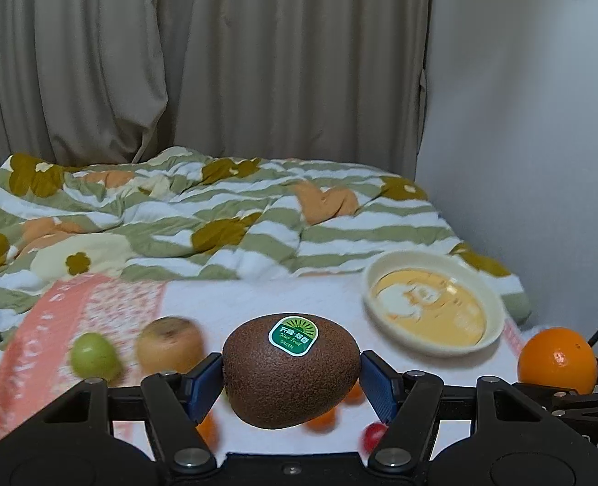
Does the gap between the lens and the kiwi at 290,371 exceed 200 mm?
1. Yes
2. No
2. No

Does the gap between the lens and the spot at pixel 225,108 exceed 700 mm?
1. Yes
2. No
1. Yes

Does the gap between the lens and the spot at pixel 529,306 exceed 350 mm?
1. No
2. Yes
2. Yes

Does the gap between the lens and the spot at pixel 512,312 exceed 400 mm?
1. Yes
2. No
1. Yes

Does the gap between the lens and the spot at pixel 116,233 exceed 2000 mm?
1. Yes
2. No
2. No

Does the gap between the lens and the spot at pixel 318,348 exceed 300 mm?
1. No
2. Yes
1. No

